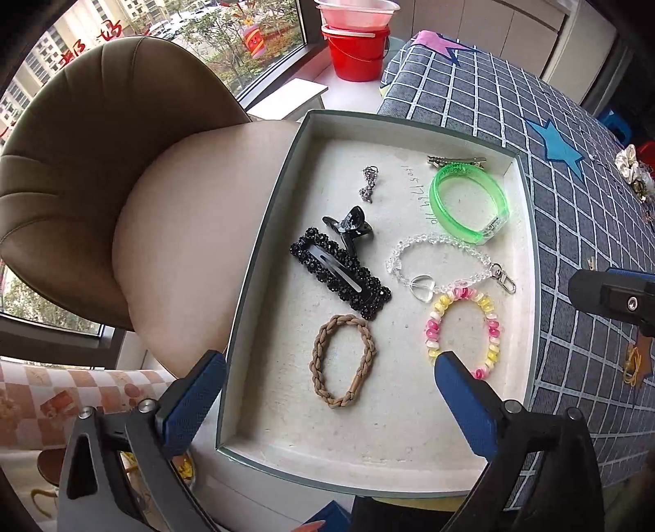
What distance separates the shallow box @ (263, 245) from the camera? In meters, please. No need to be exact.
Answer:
That's 0.17 meters.
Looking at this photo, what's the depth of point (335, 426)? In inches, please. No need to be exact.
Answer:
I'd say 6 inches.
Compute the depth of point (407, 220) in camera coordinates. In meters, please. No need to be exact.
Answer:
Approximately 0.20 meters.
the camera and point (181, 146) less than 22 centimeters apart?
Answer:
no
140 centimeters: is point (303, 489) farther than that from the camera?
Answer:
no
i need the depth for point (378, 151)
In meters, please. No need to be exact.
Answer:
I'd say 0.22 meters.
